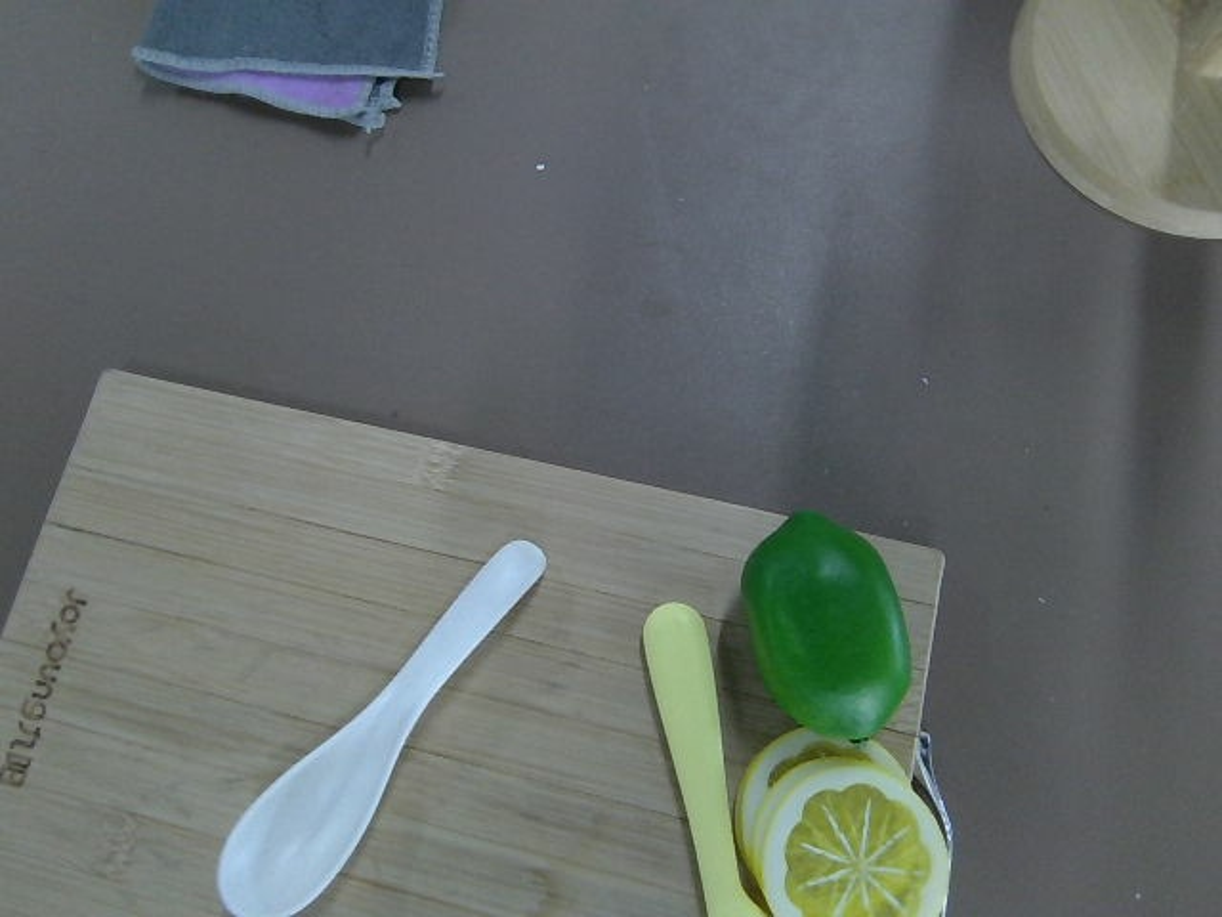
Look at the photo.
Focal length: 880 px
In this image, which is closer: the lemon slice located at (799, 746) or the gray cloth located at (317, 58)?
lemon slice
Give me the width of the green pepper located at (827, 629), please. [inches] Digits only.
1.8
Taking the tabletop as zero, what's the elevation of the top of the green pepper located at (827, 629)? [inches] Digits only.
2.3
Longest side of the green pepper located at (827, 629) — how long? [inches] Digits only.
2.8
